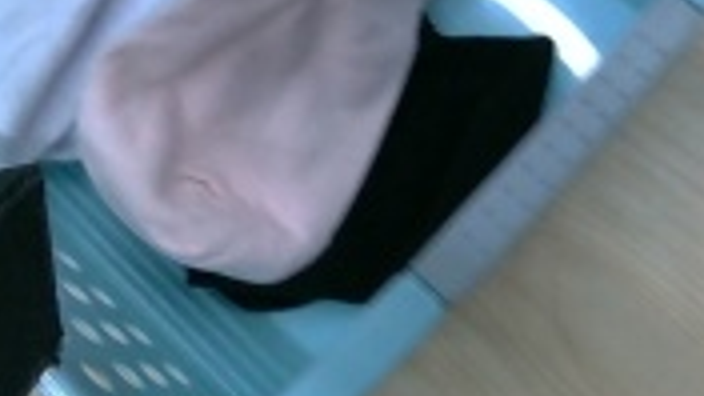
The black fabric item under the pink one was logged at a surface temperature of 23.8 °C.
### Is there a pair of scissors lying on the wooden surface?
No, there isn't.

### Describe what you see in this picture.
A light blue plastic basket with holes in it sits on a pale, wood-look surface. Inside are soft fabric items, including a pale pink one lying over a black one, with a pale bluish fabric at the upper left. The picture is rather blurry, and another dark shape shows at the left edge.

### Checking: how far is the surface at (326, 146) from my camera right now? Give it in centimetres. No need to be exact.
around 24cm

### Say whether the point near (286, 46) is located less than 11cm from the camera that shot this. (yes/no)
no

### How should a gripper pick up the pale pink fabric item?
Pinch a loose fold of it gently and lift slowly, so the black fabric underneath isn't dragged along.

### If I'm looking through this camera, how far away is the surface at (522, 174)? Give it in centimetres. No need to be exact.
around 17cm

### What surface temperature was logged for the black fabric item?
23.8 °C

